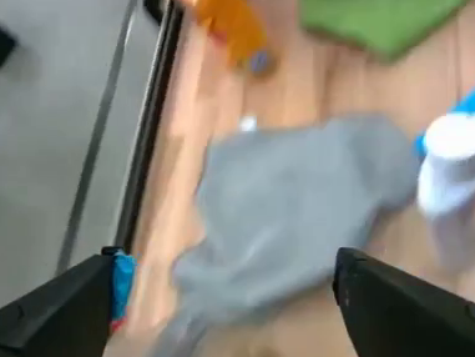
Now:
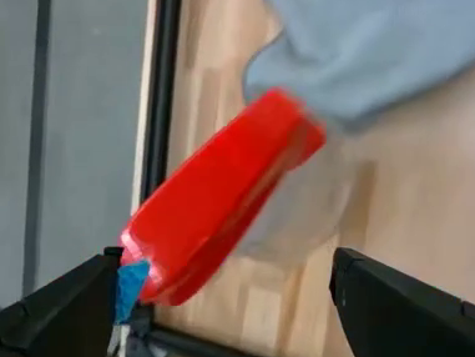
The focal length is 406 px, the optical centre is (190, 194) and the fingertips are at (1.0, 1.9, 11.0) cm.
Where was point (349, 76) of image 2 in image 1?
[249, 274]
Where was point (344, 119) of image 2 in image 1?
[246, 309]
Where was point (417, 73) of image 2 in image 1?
[298, 273]
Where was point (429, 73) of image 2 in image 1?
[308, 272]
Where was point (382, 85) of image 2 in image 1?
[272, 282]
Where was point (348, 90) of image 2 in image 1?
[246, 286]
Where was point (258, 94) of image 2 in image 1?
[182, 285]
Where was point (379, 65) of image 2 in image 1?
[271, 267]
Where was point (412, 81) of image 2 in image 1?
[294, 279]
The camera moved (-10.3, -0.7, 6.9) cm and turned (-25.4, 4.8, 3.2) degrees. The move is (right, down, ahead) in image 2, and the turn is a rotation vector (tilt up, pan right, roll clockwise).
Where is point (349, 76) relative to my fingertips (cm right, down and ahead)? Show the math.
In image 1: (249, 274)
Lens distortion: small
With the camera's turn undone = (249, 274) rotated by (25.4, -4.8, -3.2) degrees = (214, 88)
Parallax in x = 214 - 349 = -135 px
Pixels from centre = 214 - 190 = 24 px
Depth = (focal length × move right - pixels from centre × move ahead) / parallax = (406 × (-10.3) - 24 × 6.9) / (-135) = (-4181.8 - 165.6) / (-135) = -4347.4 / (-135) = 32.2 cm
Right of the camera = (x - centre x) × depth / focal length = (349 - 190) × 32.2 / 406 = 12.6 cm
Down from the camera = (y - centre y) × depth / focal length = (76 - 194) × 32.2 / 406 = -9.4 cm
Offset = (right, down, depth) - fingertips = (12.6, -9.4, 32.2) - (1.0, 1.9, 11.0) = (11.6, -11.3, 21.2) cm
Between the fingers? no
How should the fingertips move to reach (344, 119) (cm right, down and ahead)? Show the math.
In image 1: (246, 309)
Lens distortion: small
With the camera's turn undone = (246, 309) rotated by (25.4, -4.8, -3.2) degrees = (211, 123)
Parallax in x = 211 - 344 = -133 px
Pixels from centre = 211 - 190 = 21 px
Depth = (focal length × move right - pixels from centre × move ahead) / parallax = (406 × (-10.3) - 21 × 6.9) / (-133) = (-4181.8 - 144.9) / (-133) = -4326.7 / (-133) = 32.5 cm
Right of the camera = (x - centre x) × depth / focal length = (344 - 190) × 32.5 / 406 = 12.3 cm
Down from the camera = (y - centre y) × depth / focal length = (119 - 194) × 32.5 / 406 = -6.0 cm
Offset = (right, down, depth) - fingertips = (12.3, -6.0, 32.5) - (1.0, 1.9, 11.0) = (11.3, -7.9, 21.5) cm
Between the fingers? no
